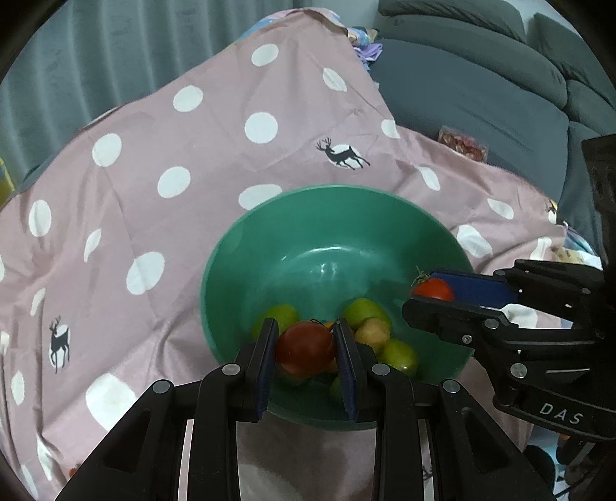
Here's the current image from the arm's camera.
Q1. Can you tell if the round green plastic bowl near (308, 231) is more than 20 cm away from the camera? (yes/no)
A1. Yes.

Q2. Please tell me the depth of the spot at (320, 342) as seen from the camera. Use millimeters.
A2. About 103 mm from the camera.

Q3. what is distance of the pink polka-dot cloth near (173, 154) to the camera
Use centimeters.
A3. 37.0 cm or so.

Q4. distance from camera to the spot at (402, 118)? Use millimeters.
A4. 465 mm.

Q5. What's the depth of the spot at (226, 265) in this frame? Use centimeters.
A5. Estimated at 18.4 cm.

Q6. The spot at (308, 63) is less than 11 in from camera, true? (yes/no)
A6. No.

